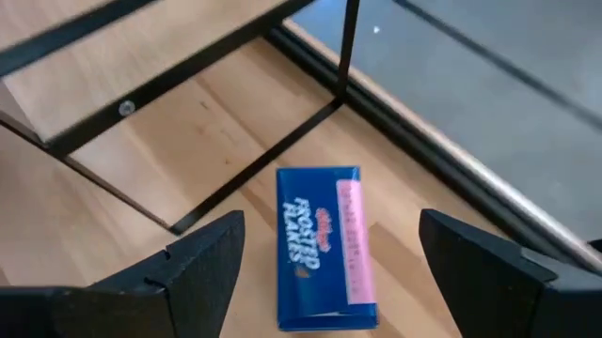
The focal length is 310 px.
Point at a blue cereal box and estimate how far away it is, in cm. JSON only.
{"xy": [326, 301], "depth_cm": 12.1}
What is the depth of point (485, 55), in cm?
147.3
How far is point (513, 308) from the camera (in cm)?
6.4
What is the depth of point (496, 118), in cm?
130.6
